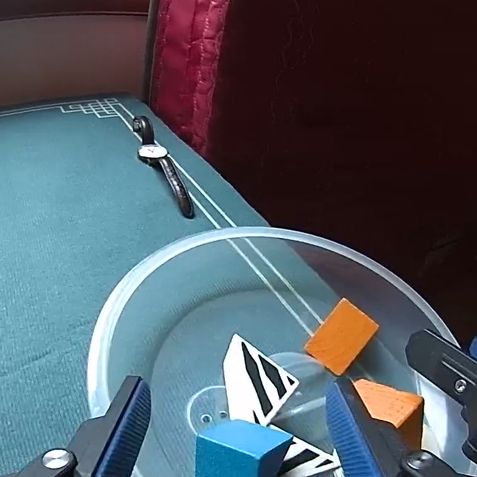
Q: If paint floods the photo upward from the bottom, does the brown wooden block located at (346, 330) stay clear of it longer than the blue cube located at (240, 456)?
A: yes
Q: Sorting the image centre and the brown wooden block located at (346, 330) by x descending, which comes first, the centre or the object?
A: the object
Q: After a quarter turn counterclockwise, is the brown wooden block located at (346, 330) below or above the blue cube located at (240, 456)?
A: above
